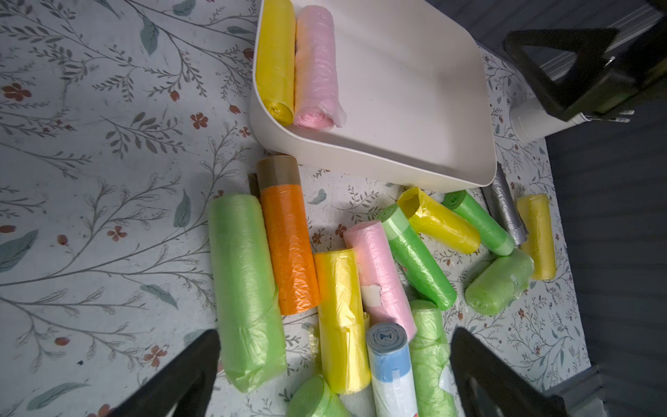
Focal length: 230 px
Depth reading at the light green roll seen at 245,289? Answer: Around 0.196 metres.
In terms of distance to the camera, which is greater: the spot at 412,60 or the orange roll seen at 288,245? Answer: The spot at 412,60.
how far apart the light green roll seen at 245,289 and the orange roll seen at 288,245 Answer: Around 0.053 metres.
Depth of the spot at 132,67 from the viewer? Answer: Around 0.225 metres.
